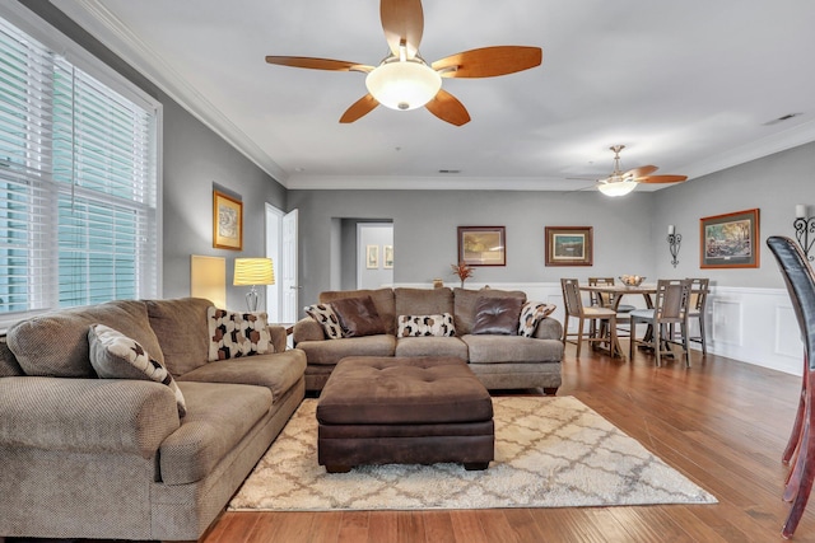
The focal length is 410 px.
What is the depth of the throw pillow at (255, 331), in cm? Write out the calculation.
Edge pixels: (252, 311), (260, 354)
Physical size ≈ 32.2 cm
Size in the image = √((260 - 252)² + (354 - 311)²) = 44 px
Depth = focal length · physical size / size in the image = 410 · 32.2 / 44 = 300.0 cm
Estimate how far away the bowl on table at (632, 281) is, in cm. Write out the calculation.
Edge pixels: (619, 278), (645, 279)
Physical size ≈ 35.7 cm
Size in the image = √((645 - 619)² + (279 - 278)²) = 26 px
Depth = focal length · physical size / size in the image = 410 · 35.7 / 26 = 563.0 cm
